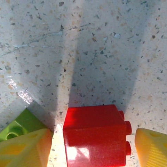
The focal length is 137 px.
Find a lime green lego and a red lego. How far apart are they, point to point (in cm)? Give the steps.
Lime green lego: at (15, 127), depth ≈ 9.2 cm
Red lego: at (95, 137), depth ≈ 8.3 cm
Offset in the image plane ≈ 5.4 cm
Depth offset = 9.2 - 8.3 = 0.9 cm
Distance = sqrt(offset in the image plane^2 + depth offset^2) = sqrt(5.4^2 + 0.9^2) = 5.5 cm
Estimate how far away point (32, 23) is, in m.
0.093
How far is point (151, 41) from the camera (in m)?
0.101
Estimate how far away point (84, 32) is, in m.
0.097
